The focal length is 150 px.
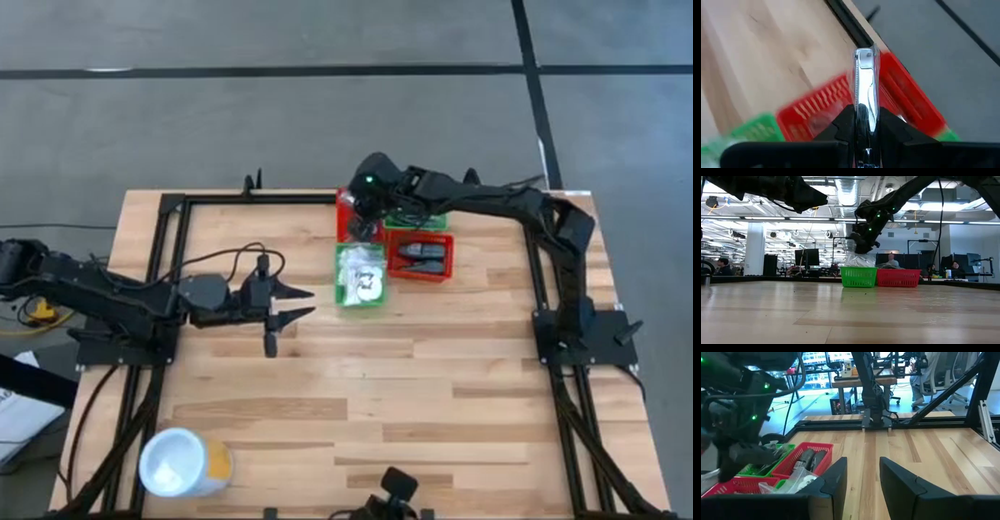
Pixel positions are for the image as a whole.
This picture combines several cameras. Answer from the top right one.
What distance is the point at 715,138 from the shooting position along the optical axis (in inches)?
7.62

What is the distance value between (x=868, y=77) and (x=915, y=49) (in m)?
1.367

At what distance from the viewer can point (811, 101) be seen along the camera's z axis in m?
0.178

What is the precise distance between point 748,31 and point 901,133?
0.286 m

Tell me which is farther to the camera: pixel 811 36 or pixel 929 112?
pixel 811 36

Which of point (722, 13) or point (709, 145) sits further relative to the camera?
point (722, 13)

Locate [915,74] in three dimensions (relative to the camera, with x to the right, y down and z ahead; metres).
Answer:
(0.525, -0.085, 1.222)

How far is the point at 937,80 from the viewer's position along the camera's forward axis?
122.6cm

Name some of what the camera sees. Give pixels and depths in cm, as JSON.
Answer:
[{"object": "thin silver sachet", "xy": [864, 79], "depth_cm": 9.0}, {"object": "red bin", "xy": [906, 93], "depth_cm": 19.7}]

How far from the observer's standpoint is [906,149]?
5.6 cm

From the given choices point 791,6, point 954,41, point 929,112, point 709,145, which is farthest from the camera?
point 954,41

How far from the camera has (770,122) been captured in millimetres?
153

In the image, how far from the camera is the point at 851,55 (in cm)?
25.2

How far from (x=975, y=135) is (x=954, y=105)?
0.251 m

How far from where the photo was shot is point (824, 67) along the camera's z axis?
24.0cm

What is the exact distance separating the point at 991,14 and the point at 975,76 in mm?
794

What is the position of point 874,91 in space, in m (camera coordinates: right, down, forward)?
(0.014, 0.004, 0.089)

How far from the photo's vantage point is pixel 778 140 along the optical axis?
0.149m
